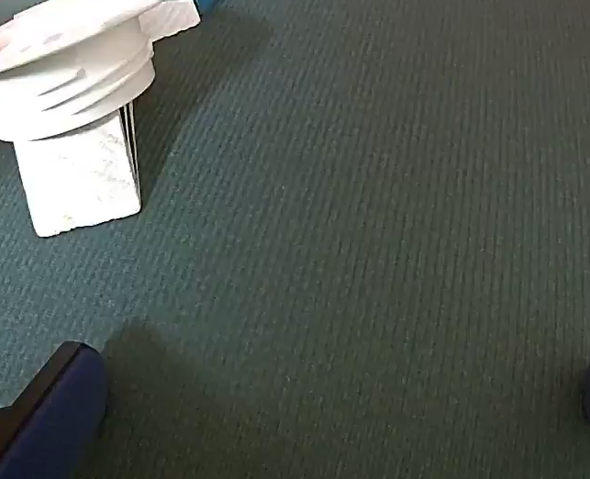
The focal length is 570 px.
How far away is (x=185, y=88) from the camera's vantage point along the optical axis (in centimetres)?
16.5

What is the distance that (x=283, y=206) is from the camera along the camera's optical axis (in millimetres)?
140

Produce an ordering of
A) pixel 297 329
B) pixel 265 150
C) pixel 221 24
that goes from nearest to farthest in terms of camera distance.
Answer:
1. pixel 297 329
2. pixel 265 150
3. pixel 221 24

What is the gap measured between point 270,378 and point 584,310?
0.074m

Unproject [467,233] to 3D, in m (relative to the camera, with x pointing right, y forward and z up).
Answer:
(0.042, 0.133, 0.001)

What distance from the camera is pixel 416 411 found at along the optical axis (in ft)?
0.366

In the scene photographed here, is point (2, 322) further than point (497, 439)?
Yes

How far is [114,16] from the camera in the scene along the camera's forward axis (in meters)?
0.117

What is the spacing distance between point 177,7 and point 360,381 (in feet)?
0.440

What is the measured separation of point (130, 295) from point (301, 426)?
0.050 m

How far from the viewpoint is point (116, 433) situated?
113mm

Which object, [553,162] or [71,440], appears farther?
[553,162]

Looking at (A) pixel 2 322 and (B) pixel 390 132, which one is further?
(B) pixel 390 132

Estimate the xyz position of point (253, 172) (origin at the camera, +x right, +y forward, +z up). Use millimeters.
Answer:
(-11, 146, 17)

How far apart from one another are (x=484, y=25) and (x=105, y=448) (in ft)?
0.556

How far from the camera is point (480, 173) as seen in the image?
142 mm

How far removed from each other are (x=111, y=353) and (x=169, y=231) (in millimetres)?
34

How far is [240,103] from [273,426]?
0.092 m

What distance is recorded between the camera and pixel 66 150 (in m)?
0.133

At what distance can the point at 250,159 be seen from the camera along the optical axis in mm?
149

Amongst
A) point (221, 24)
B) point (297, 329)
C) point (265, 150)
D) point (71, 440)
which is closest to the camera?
point (71, 440)

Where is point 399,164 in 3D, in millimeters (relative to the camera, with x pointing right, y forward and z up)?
(27, 145, 19)

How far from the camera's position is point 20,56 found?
0.111 metres
